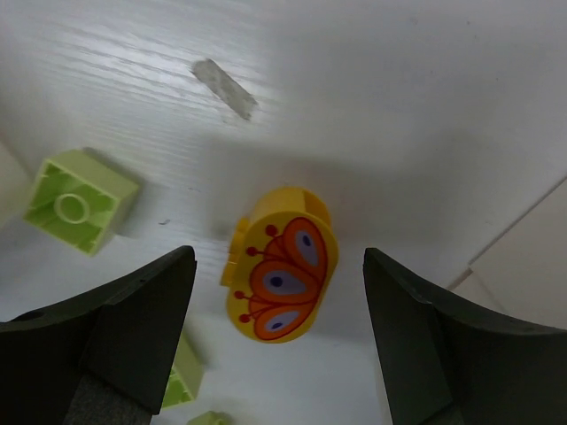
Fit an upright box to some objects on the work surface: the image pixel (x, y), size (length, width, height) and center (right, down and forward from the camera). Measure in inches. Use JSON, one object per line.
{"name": "yellow butterfly toy block", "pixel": [281, 265], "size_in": [2.4, 1.6, 1.2], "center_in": [-0.1, 0.8, 6.0]}
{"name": "green toy block", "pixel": [77, 199], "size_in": [1.3, 1.3, 0.9], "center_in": [-3.3, -0.2, 5.9]}

